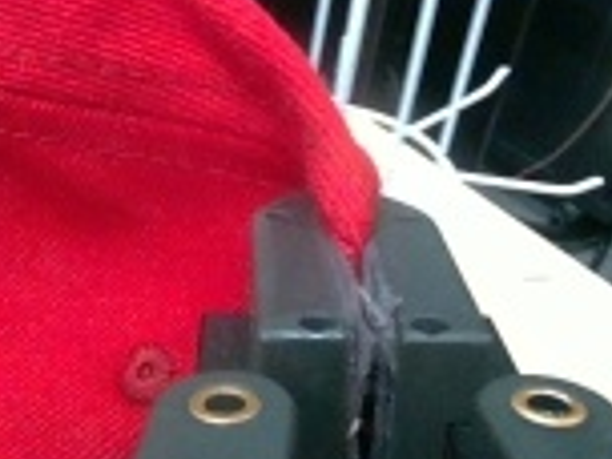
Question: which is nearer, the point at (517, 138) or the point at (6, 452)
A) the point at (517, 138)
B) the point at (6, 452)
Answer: B)

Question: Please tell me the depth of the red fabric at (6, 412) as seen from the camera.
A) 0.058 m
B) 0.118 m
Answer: B)

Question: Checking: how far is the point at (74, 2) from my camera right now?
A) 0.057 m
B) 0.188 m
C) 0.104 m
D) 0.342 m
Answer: C)

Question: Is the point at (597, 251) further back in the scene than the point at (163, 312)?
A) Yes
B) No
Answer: A)

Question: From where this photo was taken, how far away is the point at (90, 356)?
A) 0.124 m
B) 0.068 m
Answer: A)

